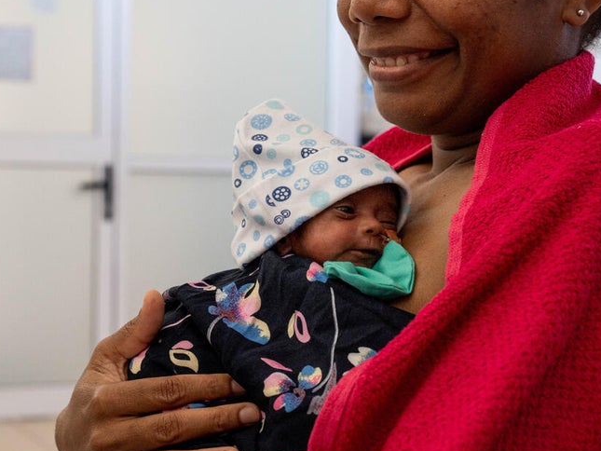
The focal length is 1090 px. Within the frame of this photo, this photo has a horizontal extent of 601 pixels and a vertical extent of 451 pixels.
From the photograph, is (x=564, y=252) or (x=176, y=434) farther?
(x=176, y=434)

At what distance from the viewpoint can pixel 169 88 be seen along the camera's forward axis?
15.9ft

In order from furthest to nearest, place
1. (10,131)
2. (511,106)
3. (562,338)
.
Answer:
(10,131), (511,106), (562,338)

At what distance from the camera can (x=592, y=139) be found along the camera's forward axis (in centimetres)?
77

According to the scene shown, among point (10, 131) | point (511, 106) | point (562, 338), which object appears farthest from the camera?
point (10, 131)

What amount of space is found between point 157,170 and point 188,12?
0.73 meters

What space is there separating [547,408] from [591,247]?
107 mm

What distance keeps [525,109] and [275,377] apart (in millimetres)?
292

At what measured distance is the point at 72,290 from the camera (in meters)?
4.73

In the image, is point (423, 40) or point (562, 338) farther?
point (423, 40)

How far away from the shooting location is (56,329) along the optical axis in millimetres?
4706

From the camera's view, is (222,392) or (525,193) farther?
(222,392)

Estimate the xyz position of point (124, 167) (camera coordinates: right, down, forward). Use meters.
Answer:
(-0.77, -0.25, 4.71)

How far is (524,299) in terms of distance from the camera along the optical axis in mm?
703

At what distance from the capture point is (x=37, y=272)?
15.3ft

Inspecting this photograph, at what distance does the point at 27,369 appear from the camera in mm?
4640

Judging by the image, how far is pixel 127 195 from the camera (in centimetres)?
474

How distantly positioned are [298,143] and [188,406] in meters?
0.29

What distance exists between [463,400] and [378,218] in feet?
1.20

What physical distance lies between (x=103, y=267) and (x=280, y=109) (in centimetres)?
369

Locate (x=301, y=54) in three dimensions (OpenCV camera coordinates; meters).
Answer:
(0.00, -0.80, 5.11)

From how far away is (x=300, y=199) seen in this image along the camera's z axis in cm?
103

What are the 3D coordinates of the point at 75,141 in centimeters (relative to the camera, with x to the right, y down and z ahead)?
(-98, -37, 467)
